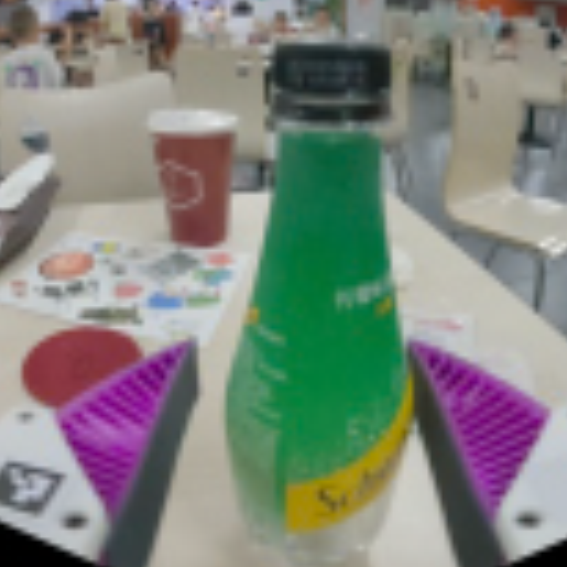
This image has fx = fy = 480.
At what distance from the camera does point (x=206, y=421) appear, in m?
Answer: 0.279 m
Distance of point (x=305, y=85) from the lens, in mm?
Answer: 102 mm
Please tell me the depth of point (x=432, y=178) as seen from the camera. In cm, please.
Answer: 296.6 cm
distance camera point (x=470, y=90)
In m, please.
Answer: 1.222 m
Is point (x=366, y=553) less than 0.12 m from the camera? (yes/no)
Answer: No
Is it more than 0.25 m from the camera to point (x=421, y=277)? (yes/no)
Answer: Yes
